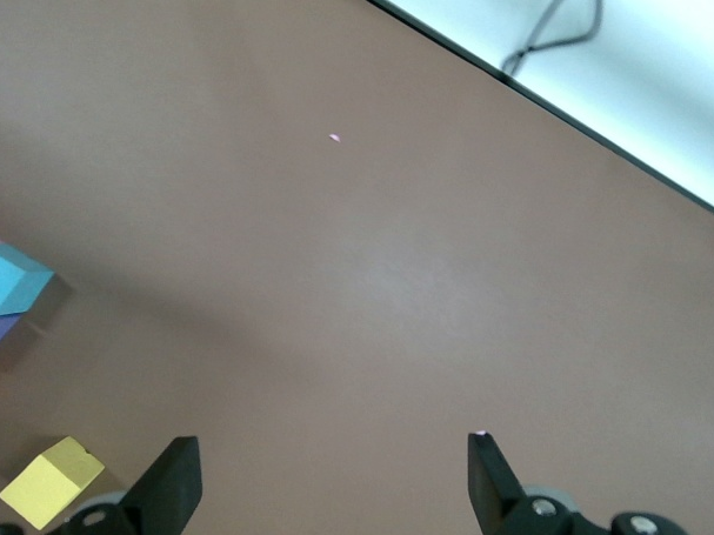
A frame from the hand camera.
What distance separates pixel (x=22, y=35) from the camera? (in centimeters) 56.1 cm
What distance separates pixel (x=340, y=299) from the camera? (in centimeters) 59.1 cm
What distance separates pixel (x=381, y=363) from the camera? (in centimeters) 59.4 cm
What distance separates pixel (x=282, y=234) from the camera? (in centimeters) 58.6 cm
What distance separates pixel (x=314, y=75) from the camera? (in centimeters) 59.5 cm
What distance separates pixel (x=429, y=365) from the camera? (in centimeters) 60.0 cm
